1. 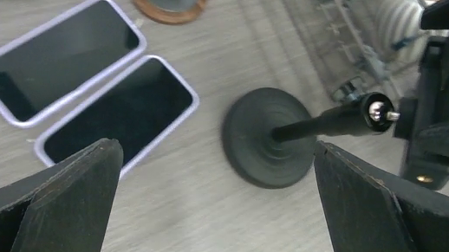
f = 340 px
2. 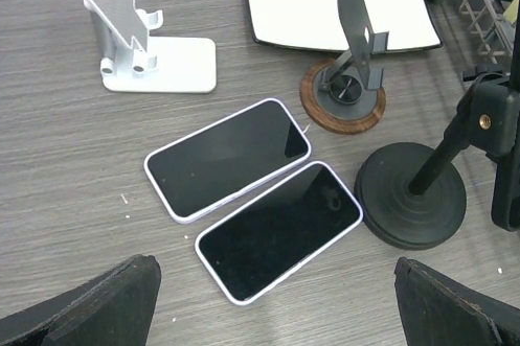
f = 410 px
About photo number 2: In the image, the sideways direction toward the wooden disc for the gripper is right.
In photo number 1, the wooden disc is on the left.
